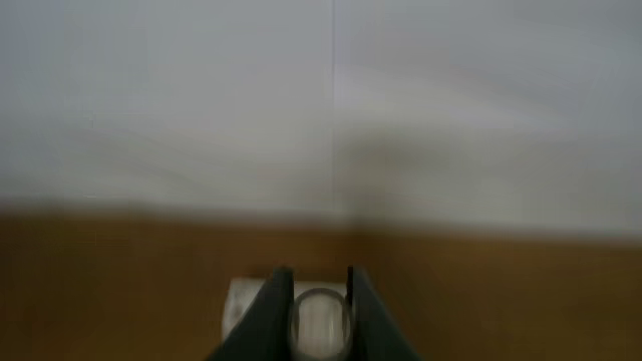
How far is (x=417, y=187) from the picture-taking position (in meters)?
0.452

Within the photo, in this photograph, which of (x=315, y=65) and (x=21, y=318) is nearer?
(x=315, y=65)

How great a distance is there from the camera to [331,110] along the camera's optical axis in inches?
14.70

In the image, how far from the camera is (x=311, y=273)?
0.519 m

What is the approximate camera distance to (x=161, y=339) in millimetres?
464

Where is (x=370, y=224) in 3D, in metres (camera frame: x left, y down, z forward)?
(-0.080, 0.064, 0.530)

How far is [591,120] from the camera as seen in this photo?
34.4cm

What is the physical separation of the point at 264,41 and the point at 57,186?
45.2cm

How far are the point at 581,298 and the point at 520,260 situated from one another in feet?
0.293

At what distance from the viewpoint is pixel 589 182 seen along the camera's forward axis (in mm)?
408

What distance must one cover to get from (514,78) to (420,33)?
10.8cm

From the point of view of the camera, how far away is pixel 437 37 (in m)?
0.304

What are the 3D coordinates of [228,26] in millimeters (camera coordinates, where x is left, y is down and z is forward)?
(90, -153, 315)

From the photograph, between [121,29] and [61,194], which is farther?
[61,194]

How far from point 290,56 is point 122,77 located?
19.4cm

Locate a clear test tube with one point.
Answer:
(321, 323)

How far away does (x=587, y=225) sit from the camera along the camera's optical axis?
47.4 cm

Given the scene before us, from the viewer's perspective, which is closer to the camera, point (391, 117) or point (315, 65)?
point (315, 65)
